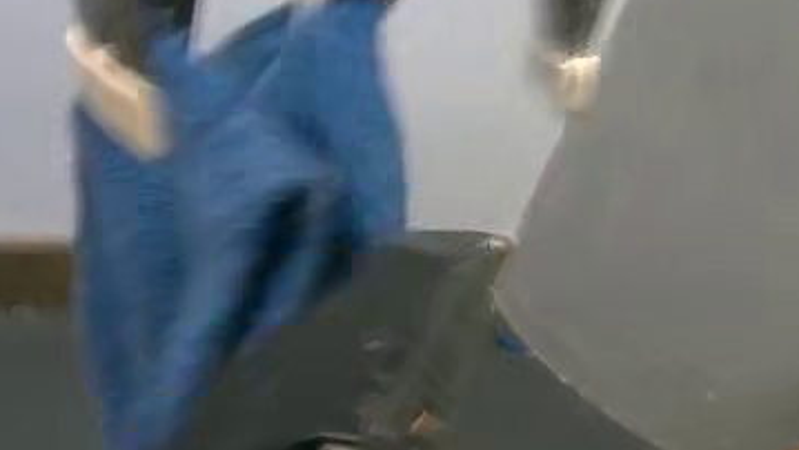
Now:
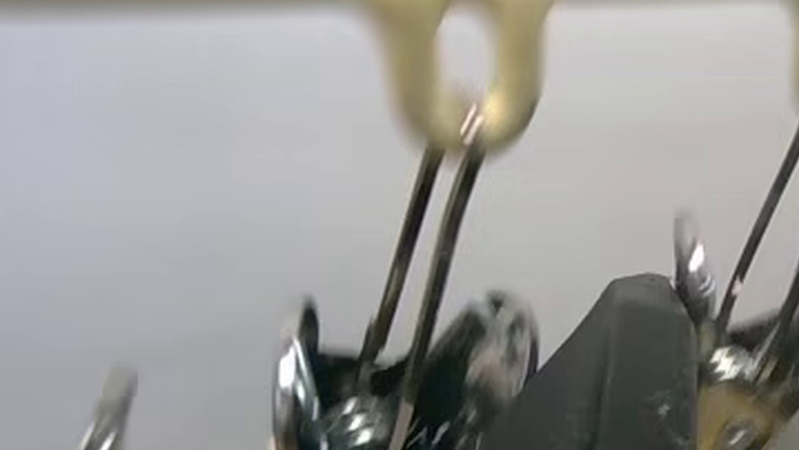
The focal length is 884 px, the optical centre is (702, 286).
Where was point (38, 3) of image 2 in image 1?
out of view
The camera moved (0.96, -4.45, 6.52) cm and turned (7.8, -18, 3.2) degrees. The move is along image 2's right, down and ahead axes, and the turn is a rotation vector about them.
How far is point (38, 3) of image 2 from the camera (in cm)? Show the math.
Match in image 1: out of view, so can't triangulate
Depth by eye ≈ 9.4 cm
